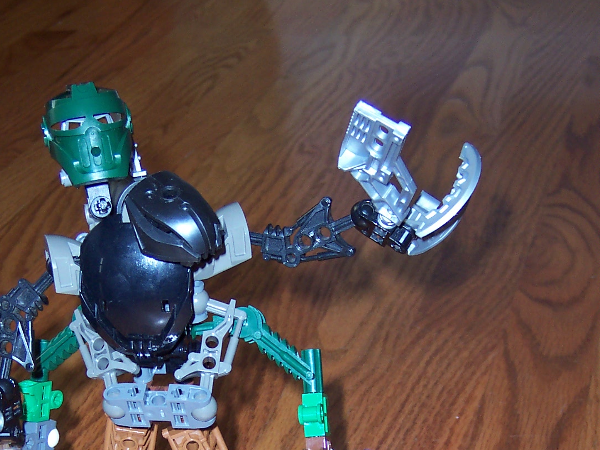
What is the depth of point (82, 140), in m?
0.597
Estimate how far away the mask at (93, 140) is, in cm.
60.8
